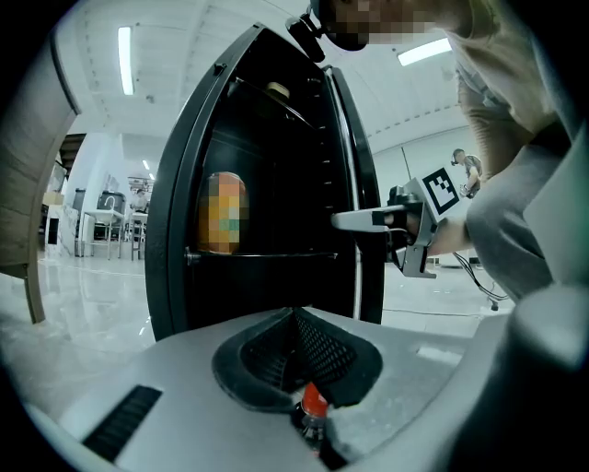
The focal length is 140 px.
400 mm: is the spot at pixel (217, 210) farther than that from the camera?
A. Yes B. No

B

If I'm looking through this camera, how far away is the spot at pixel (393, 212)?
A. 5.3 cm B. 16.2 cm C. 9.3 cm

B

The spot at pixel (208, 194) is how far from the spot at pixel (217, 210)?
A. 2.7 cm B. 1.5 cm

A

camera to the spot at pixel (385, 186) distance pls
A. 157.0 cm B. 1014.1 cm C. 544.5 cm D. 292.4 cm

D

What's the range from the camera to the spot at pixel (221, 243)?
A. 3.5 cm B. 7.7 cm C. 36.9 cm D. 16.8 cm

D

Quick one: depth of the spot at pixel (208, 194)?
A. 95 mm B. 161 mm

B

